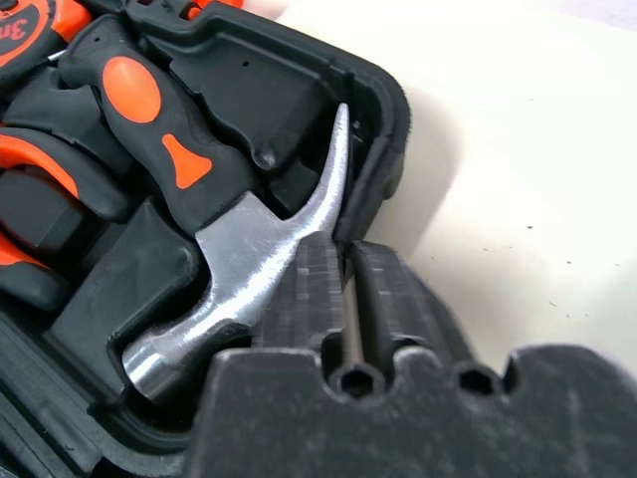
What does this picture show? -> A robot gripper is held close to a claw hammer that sits in a black tool case with other black and orange tools.
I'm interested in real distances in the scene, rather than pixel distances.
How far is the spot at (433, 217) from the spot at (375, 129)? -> about 3.6 cm
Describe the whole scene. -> An open black molded case fills the left side, holding a claw hammer with a black and orange handle, part of a tape measure and other black and orange items. Dark gripper jaws reach in from the bottom edge, blurred and close to the camera. To the right is a pale, mostly empty surface with some small dark specks.
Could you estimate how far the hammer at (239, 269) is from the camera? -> about 9.3 cm
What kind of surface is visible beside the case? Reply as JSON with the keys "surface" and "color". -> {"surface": "flat, smooth surface with a few dark specks", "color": "off-white"}
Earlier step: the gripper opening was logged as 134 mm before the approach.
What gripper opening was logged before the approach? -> 134 mm
